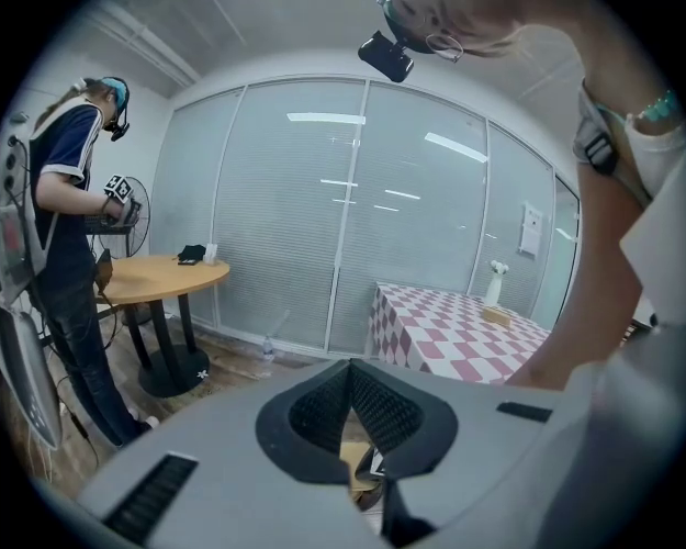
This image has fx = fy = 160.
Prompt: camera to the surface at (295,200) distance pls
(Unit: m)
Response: 1.098m.

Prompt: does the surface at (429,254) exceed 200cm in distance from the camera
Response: No.

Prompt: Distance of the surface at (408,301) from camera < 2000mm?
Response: Yes.

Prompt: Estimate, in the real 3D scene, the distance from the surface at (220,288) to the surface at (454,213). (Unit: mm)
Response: 2008mm.

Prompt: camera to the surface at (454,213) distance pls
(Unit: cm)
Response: 105.7cm.

